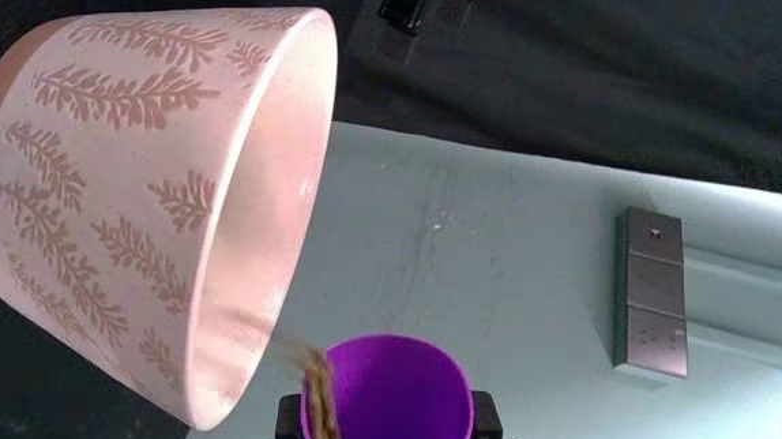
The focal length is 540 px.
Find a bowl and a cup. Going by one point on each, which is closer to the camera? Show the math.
Bowl: pixel (119, 203), depth ≈ 11.8 cm
Cup: pixel (390, 413), depth ≈ 17.3 cm
Depths: 11.8 < 17.3
Closer to the camera: bowl
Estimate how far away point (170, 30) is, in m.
0.14
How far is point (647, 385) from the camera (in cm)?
76.4
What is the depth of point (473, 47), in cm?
84.9
